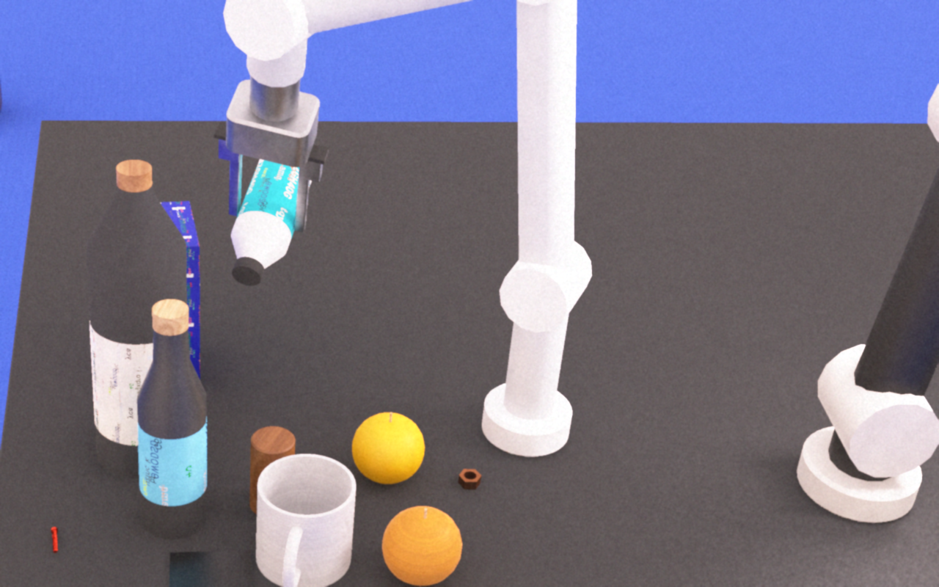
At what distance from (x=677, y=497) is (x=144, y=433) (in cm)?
52.6

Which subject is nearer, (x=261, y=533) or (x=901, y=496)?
(x=261, y=533)

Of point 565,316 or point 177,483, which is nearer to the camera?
point 177,483

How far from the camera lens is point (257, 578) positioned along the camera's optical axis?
1303 mm

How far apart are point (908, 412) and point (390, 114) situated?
9.634 ft

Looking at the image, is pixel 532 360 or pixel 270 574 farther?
pixel 532 360

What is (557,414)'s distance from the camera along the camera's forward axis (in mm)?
1492

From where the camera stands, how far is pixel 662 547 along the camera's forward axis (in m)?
1.388

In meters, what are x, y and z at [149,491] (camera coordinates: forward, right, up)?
(1.311, -0.286, -0.177)

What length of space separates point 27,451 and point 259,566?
10.94 inches

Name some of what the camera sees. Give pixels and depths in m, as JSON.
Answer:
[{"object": "nut", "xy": [469, 479], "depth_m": 1.430}, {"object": "bottle", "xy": [172, 431], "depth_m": 1.269}]

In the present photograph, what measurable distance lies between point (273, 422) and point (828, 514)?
1.849 feet

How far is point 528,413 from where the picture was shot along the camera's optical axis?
1.475 m

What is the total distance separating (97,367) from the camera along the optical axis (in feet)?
4.431

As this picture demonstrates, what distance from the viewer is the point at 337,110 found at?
4.170m

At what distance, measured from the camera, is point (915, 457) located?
4.650ft

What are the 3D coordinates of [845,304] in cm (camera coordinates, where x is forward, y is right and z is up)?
(179.8, 46.1, -1.3)

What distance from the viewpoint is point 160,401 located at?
1.258 meters
